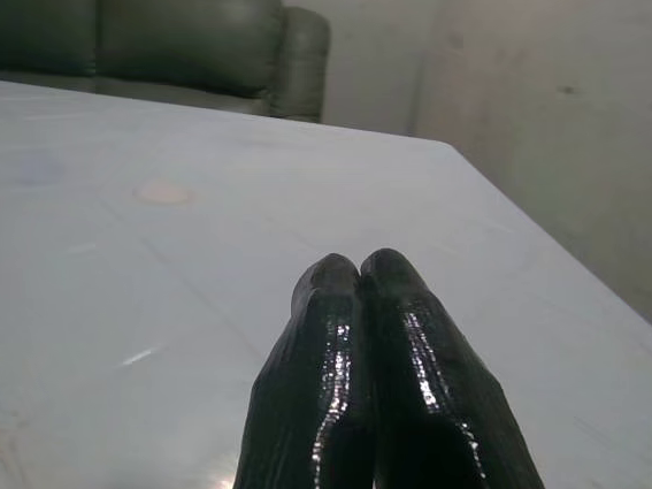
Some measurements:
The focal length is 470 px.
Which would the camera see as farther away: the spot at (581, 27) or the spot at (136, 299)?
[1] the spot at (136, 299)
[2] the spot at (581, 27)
2
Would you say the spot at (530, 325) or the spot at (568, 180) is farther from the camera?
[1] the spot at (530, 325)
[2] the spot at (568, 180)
2
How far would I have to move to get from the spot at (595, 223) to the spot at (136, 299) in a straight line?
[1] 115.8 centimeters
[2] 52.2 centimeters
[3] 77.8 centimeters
3
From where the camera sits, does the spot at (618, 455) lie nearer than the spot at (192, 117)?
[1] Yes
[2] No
1
